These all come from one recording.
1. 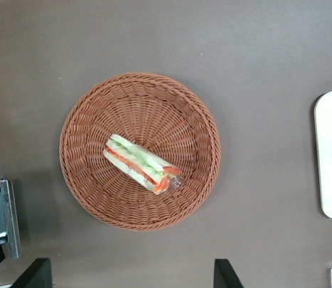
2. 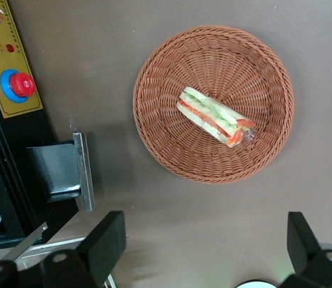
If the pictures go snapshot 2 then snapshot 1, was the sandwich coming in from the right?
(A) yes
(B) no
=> A
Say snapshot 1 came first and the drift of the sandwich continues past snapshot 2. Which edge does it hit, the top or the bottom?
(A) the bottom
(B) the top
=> B
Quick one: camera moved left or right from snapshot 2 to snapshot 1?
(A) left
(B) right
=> B
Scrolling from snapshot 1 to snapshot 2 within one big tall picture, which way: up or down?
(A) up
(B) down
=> B
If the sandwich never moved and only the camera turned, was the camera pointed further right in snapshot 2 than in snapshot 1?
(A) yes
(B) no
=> B
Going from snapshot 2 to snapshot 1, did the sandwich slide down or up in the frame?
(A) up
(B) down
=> B
